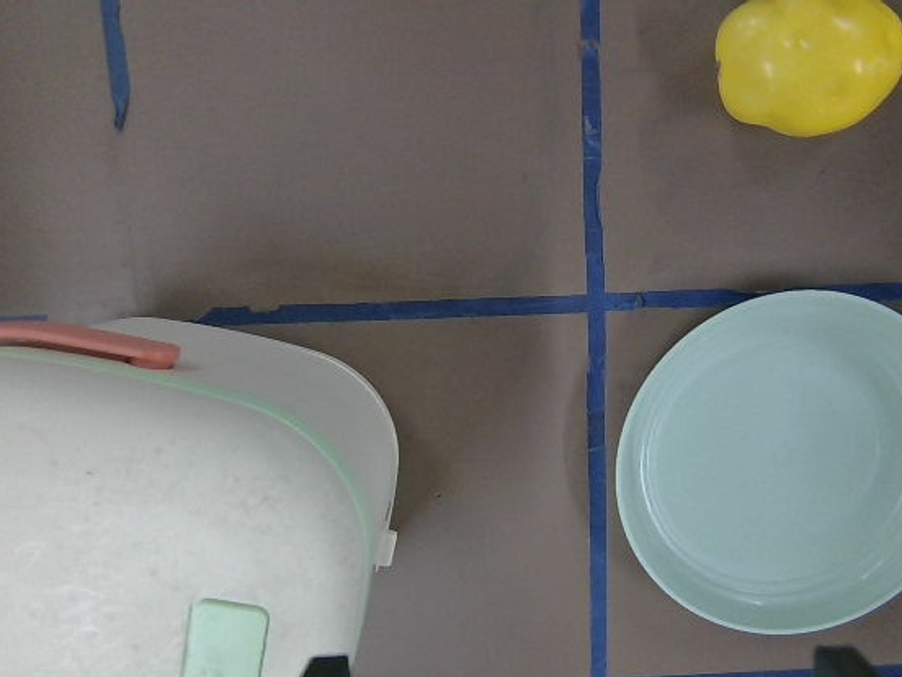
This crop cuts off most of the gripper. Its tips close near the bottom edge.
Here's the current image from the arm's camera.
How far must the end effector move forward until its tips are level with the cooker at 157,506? 0.089 m
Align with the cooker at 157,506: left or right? Left
